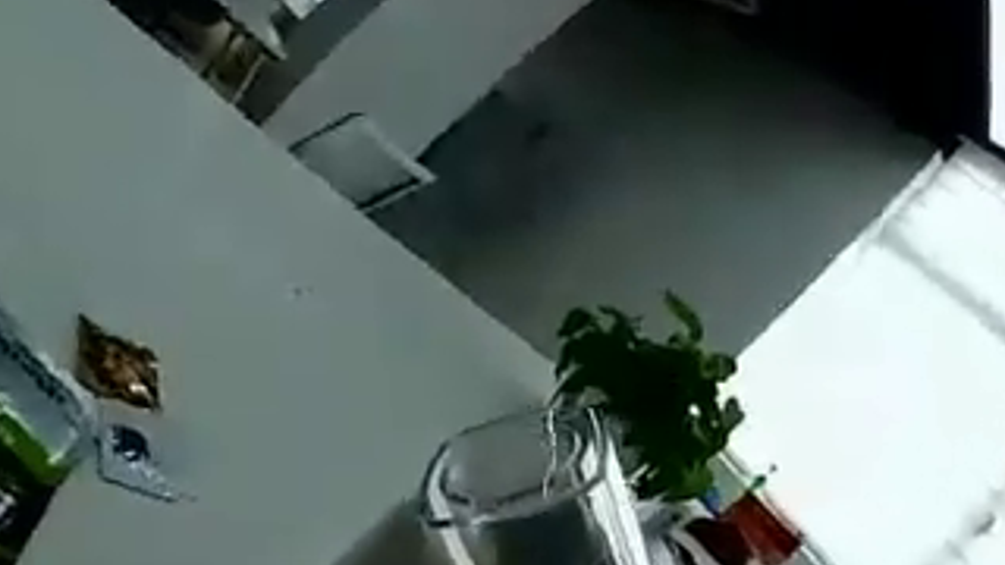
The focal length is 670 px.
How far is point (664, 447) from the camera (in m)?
1.080
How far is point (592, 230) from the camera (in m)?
3.306
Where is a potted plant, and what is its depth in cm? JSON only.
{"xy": [667, 409], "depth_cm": 108.6}
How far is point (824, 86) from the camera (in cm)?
316.9
